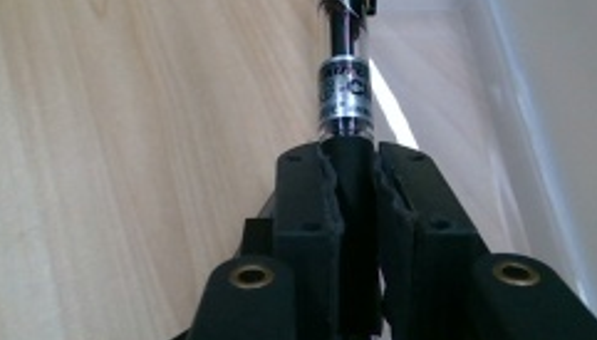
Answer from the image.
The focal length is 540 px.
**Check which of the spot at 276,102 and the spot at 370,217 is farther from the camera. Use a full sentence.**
Of the spot at 276,102 and the spot at 370,217, the more remote from the camera is the spot at 276,102.

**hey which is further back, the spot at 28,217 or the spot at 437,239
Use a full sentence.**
Between the spot at 28,217 and the spot at 437,239, the more distant from the lens is the spot at 28,217.

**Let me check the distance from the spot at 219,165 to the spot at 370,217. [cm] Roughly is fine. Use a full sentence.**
The direct distance between the spot at 219,165 and the spot at 370,217 works out to 12 centimeters.

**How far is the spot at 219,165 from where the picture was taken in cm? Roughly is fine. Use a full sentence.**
Along the camera's viewing axis, the spot at 219,165 is 21 centimeters out.

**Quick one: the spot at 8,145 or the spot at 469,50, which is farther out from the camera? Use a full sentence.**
Of the spot at 469,50 and the spot at 8,145, the camera is farther from the spot at 469,50.

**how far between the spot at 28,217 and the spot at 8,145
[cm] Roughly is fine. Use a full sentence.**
Between the spot at 28,217 and the spot at 8,145, the distance is 3 centimeters.

